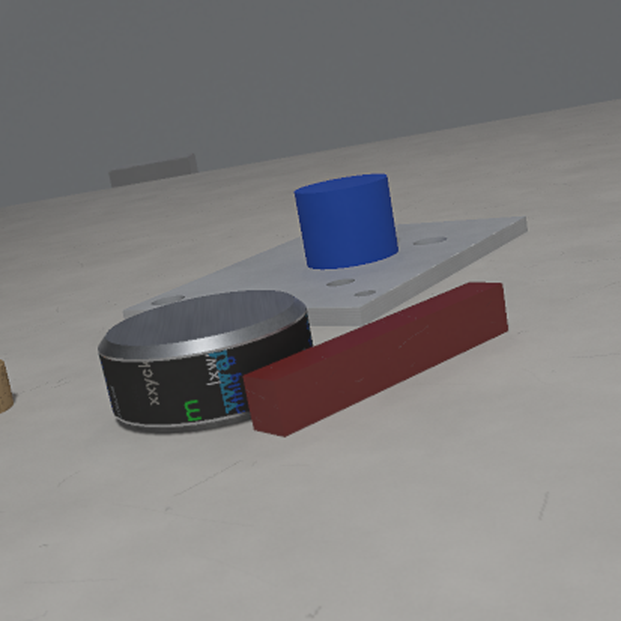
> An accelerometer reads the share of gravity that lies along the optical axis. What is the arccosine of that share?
roughly 77 degrees
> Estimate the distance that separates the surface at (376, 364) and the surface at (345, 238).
roughly 20cm
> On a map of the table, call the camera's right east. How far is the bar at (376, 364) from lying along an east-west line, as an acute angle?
roughly 42 degrees
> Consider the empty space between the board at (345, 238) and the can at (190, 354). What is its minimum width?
roughly 6cm
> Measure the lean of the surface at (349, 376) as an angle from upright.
roughly 0 degrees
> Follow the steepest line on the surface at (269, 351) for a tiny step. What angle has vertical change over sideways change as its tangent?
roughly 90 degrees
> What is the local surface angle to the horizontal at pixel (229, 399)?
roughly 90 degrees
